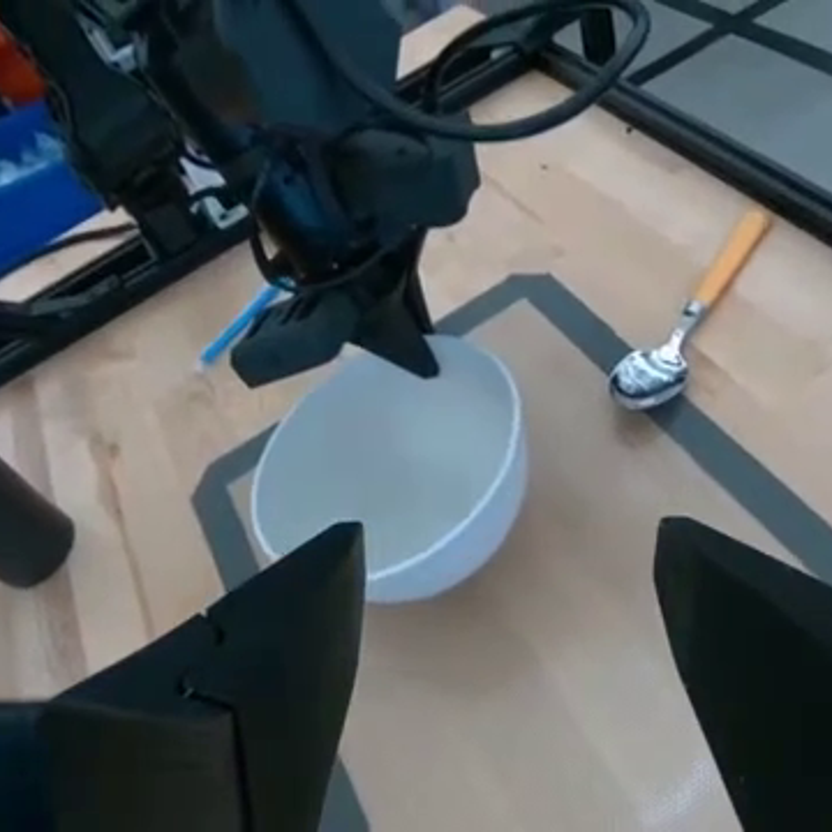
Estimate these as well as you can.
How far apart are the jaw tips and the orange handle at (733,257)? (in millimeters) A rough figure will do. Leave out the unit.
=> 443
